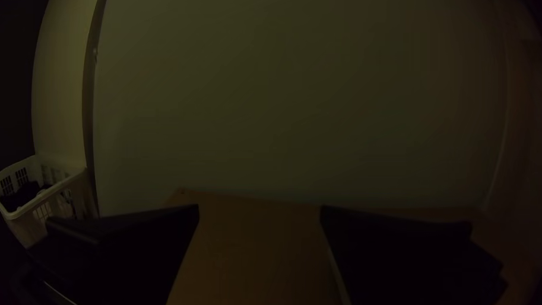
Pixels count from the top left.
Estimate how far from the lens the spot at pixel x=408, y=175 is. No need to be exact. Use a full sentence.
Measured from the camera, the spot at pixel x=408, y=175 is 56 centimeters away.
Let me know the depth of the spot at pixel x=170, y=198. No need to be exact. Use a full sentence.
From the viewpoint of this photo, the spot at pixel x=170, y=198 is 48 centimeters away.
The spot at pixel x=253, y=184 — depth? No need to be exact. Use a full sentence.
From the viewpoint of this photo, the spot at pixel x=253, y=184 is 55 centimeters away.
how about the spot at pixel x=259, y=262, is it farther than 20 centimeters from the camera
yes
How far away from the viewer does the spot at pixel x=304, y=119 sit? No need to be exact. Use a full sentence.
Relative to the camera, the spot at pixel x=304, y=119 sits at a depth of 51 centimeters.
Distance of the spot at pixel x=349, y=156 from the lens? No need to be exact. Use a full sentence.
The camera sees the spot at pixel x=349, y=156 at a depth of 54 centimeters.
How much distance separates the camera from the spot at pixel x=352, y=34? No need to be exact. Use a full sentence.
The depth at the spot at pixel x=352, y=34 is 44 centimeters.
